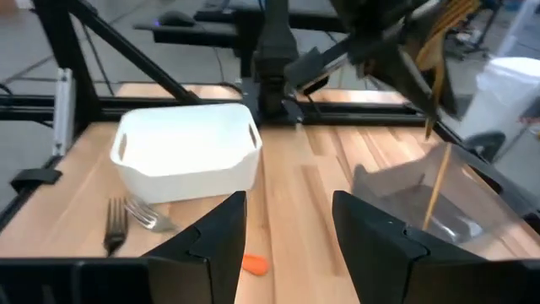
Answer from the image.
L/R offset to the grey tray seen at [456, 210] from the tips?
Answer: 27.6 cm right
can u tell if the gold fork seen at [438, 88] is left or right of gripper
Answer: right
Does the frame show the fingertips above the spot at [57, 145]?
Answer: no
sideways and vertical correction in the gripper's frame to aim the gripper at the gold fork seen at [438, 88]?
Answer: 12.1 cm right, 2.9 cm up
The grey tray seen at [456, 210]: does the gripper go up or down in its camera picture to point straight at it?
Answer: down
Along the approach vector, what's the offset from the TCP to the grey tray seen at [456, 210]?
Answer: about 26.0 cm
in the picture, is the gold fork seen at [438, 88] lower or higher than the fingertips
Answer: higher
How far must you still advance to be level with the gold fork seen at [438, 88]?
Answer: about 11.8 cm
